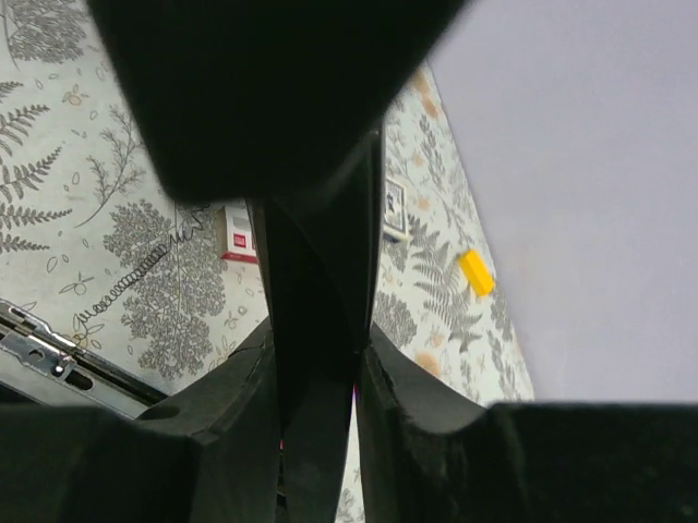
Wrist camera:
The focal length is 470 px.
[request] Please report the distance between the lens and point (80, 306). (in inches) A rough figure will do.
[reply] 10 inches
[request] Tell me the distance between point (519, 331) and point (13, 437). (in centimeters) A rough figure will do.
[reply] 59 centimeters
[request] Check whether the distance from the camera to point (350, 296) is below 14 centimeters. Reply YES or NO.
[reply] YES
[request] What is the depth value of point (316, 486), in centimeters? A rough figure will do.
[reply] 14 centimeters
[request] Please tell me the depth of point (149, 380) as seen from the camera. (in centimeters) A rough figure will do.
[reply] 28 centimeters
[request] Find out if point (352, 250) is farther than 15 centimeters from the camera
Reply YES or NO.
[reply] NO
